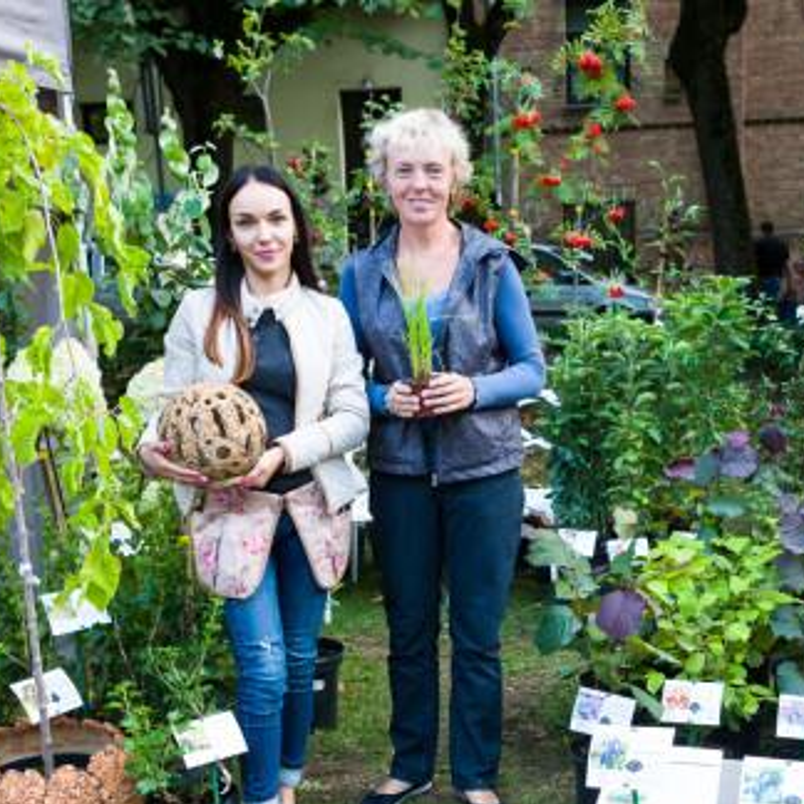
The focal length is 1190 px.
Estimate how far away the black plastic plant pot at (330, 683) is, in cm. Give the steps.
Edge pixels: (331, 636), (322, 730)
Real size ≈ 31.5 cm
Size in pixels = √((331 - 322)² + (730 - 636)²) = 94 px
Depth = focal length · real size / size in pixels = 1190 · 31.5 / 94 = 398.8 cm
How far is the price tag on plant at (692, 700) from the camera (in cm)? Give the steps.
Edge pixels: (660, 701), (722, 701)
Real size ≈ 15.1 cm
Size in pixels = 722 - 660 = 62 px
Depth = focal length · real size / size in pixels = 1190 · 15.1 / 62 = 289.8 cm
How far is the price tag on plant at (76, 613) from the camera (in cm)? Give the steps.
Edge pixels: (50, 632), (111, 616)
Real size ≈ 16.2 cm
Size in pixels = √((111 - 50)² + (632 - 616)²) = 63 px
Depth = focal length · real size / size in pixels = 1190 · 16.2 / 63 = 306.0 cm
